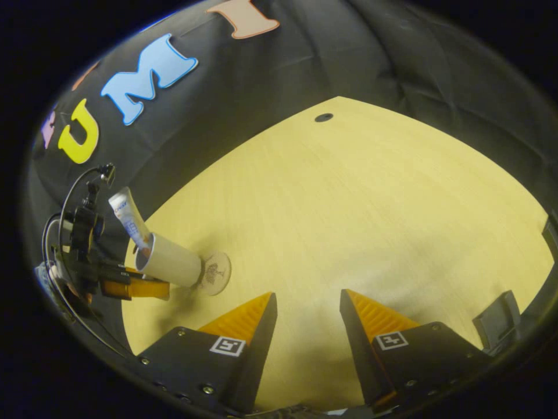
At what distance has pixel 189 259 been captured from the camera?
30.0 centimetres

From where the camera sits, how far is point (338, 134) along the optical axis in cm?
38.8

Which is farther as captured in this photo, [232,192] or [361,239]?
[232,192]

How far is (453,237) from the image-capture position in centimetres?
15.0

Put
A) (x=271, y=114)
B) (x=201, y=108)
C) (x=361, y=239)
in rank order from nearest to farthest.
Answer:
(x=361, y=239)
(x=201, y=108)
(x=271, y=114)

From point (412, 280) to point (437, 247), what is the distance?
0.05 metres

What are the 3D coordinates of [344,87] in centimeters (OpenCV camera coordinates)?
(21.3, -49.9, 52.2)

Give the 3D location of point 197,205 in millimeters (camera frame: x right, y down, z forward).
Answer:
(-222, -16, 494)

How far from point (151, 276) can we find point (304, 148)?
16.72 inches

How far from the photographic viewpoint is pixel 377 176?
0.863ft

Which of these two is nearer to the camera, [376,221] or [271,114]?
[376,221]

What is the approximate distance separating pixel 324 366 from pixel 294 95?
74.6cm

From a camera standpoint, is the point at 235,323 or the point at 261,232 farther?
the point at 261,232

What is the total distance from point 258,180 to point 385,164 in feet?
0.85

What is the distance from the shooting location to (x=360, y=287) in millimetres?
181

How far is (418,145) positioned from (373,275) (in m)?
0.27

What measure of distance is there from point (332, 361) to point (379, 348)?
0.15 metres

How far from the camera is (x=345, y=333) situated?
0.16m

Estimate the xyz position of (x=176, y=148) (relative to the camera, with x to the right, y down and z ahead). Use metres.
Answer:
(-0.369, -0.257, 0.586)

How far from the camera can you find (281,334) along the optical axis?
188 millimetres

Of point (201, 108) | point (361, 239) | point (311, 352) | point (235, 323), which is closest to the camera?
point (235, 323)

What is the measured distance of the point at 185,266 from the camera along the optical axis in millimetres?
283

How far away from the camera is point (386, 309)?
9.3 centimetres
